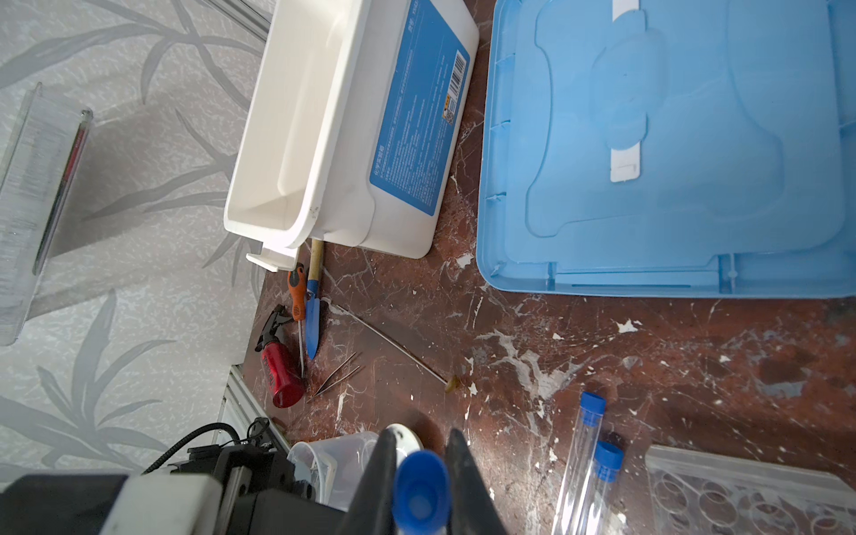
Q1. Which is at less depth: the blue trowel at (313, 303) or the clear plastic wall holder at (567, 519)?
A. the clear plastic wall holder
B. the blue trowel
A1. A. the clear plastic wall holder

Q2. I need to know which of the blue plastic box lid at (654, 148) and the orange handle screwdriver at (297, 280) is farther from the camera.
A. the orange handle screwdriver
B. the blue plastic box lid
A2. A. the orange handle screwdriver

